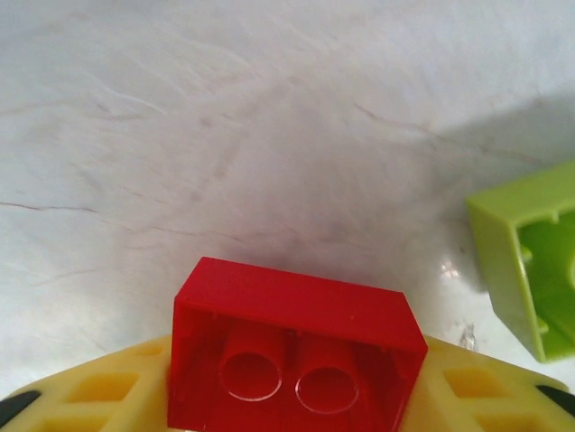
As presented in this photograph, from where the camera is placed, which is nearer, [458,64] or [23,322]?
[458,64]

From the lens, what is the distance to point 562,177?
0.071 metres

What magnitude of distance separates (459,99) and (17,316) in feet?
0.431

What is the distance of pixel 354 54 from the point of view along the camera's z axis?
0.250ft

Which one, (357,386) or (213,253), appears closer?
(357,386)

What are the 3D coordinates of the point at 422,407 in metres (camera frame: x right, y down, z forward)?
(0.024, 0.033, 0.062)

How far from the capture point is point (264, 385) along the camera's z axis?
0.071m

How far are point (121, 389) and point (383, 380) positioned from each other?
2.11 inches

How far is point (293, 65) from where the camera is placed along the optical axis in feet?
0.255

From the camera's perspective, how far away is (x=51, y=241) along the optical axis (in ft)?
0.308

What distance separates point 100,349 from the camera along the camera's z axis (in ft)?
0.338

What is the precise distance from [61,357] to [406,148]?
0.114 m

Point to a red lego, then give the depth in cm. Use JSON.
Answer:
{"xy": [296, 352], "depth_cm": 7.4}

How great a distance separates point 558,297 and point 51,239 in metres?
0.121

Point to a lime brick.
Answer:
[531,261]

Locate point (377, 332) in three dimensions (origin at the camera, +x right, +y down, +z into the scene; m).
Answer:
(0.017, 0.022, 0.067)

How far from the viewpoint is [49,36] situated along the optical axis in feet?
0.259

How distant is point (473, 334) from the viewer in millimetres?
94
